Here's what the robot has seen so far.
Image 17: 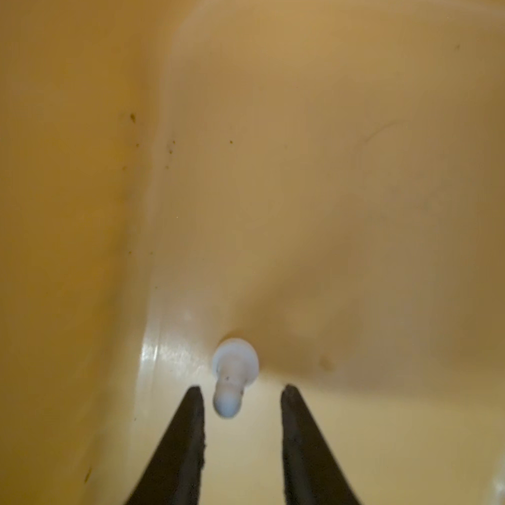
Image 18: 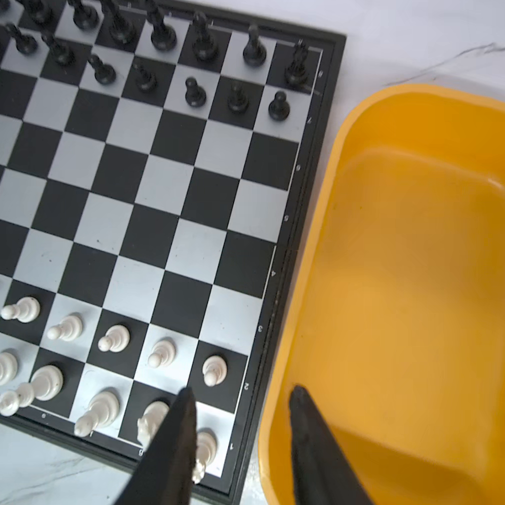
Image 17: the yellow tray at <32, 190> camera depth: 6.4 cm
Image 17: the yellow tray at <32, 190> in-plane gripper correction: 3.9 cm left, 6.2 cm up
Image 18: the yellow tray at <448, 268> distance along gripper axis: 13.4 cm
